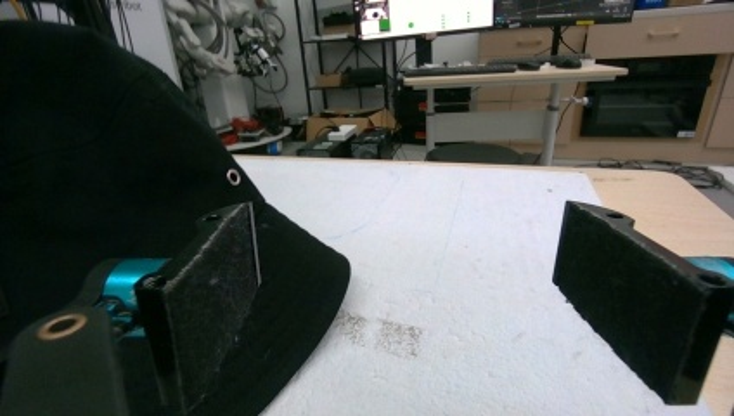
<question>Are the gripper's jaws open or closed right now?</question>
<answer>The gripper is open, with a wide gap between its two jaws.</answer>
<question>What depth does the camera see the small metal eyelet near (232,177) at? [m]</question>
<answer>0.2 meters</answer>
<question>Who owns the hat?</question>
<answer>The photo can't tell me that.</answer>
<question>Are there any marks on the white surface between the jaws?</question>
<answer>Yes, there is a patch of small brownish specks on it.</answer>
